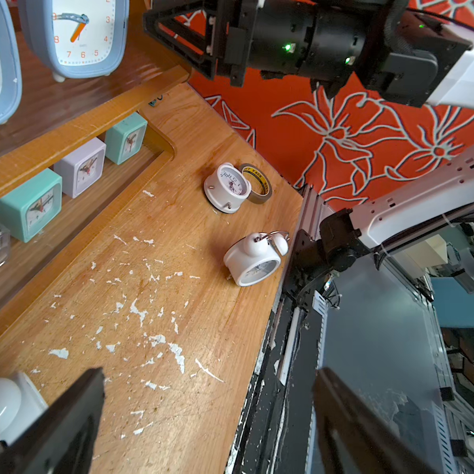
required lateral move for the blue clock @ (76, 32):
Left.
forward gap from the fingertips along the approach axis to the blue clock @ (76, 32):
9.1 in.
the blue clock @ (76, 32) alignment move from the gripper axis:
Left 4.7 in; up 5.1 in.
